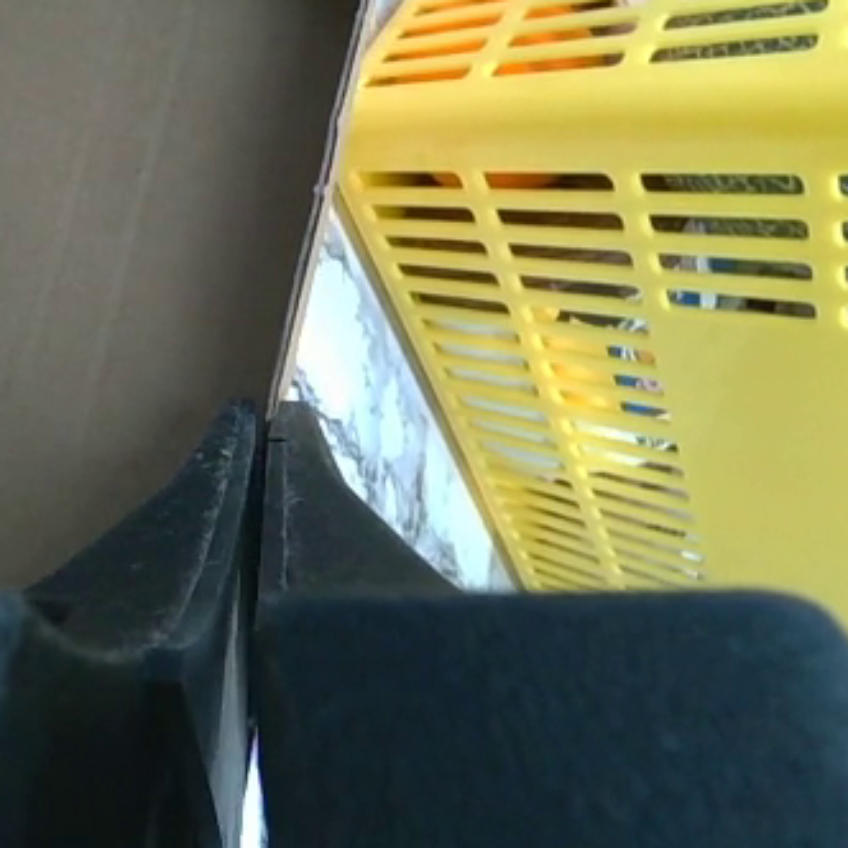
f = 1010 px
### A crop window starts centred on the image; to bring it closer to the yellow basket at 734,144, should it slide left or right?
right

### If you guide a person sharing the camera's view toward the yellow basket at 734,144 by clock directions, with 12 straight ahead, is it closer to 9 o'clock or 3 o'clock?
3 o'clock

